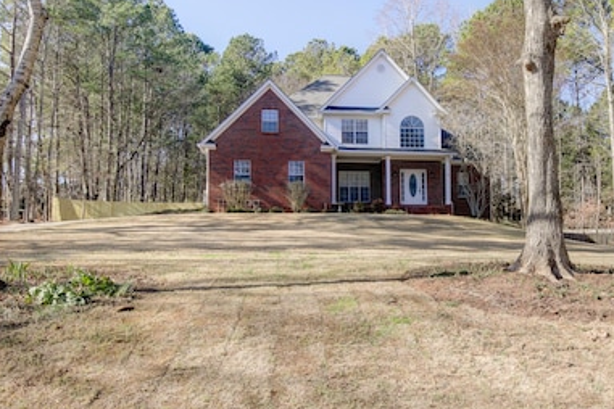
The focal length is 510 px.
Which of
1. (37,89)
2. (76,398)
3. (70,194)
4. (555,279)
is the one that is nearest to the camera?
(76,398)

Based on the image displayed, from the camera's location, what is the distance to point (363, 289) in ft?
19.5

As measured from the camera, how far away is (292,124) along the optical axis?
73.5ft

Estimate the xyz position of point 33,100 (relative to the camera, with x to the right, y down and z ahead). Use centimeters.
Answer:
(-1497, -586, 3014)

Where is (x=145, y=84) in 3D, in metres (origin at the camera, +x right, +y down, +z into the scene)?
(-10.00, -7.67, 33.37)

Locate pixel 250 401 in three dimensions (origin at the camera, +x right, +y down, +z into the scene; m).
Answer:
(-0.35, 1.30, 3.52)

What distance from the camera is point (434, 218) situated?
19.7 meters

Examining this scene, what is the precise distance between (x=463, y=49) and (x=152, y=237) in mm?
16501

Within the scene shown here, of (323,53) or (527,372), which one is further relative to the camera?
(323,53)

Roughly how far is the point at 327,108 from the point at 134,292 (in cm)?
1925

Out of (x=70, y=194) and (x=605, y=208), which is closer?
(x=605, y=208)

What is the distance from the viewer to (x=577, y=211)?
32652 mm

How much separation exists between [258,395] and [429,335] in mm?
1610

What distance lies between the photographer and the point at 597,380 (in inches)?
140

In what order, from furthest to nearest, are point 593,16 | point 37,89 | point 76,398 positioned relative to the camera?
point 37,89
point 593,16
point 76,398

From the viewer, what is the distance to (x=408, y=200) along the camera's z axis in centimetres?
2410

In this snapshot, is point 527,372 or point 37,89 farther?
point 37,89

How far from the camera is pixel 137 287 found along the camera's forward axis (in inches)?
242

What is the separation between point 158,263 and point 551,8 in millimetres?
6644

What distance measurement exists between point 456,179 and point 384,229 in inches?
439

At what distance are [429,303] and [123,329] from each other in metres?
2.90

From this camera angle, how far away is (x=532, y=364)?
12.6 feet

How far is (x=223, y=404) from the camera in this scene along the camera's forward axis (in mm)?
3504
